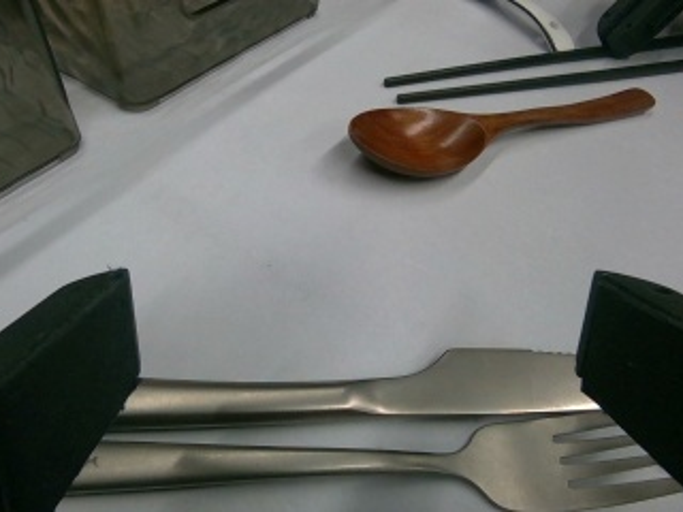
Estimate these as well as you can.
How far is it from the point at x=299, y=442 over to the point at x=316, y=146?
1. 12.8 cm
2. 8.7 cm
3. 18.8 cm
4. 5.9 cm
=> 1
Where along the depth axis is the point at x=195, y=131, counting from the camera?
1. 20.1 cm
2. 33.0 cm
3. 89.2 cm
4. 54.3 cm
=> 1
depth of the point at x=299, y=442
1. 12.4 cm
2. 20.5 cm
=> 1
Between the point at x=632, y=250 and the point at x=564, y=336, how far is it?
1. 5.9 cm
2. 2.7 cm
=> 1
How far is the point at x=502, y=282 from me, looking through this camera?
1. 16.9 cm
2. 29.4 cm
=> 1
distance from camera to the point at x=564, y=336?
1. 26.7 cm
2. 9.4 cm
3. 15.8 cm
4. 5.6 cm
=> 3
